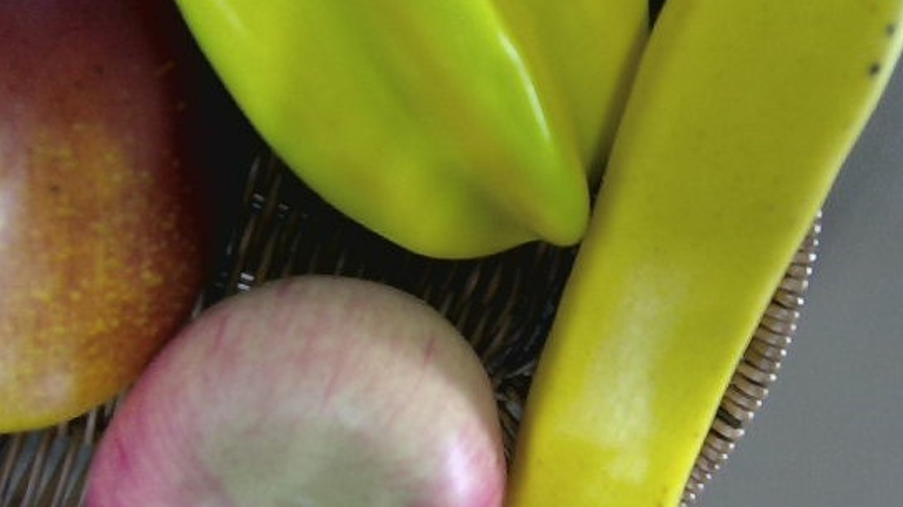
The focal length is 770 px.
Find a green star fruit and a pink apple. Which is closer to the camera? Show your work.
Green star fruit: at (423, 35), depth: about 10.5 cm
Pink apple: at (296, 469), depth: about 12.8 cm
Depths: 10.5 < 12.8
Closer: green star fruit
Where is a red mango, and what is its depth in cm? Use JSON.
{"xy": [54, 150], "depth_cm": 11.6}
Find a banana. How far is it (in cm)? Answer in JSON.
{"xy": [685, 286], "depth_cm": 13.2}
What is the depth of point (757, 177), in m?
0.120
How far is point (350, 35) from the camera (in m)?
0.110
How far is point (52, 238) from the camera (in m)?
0.122
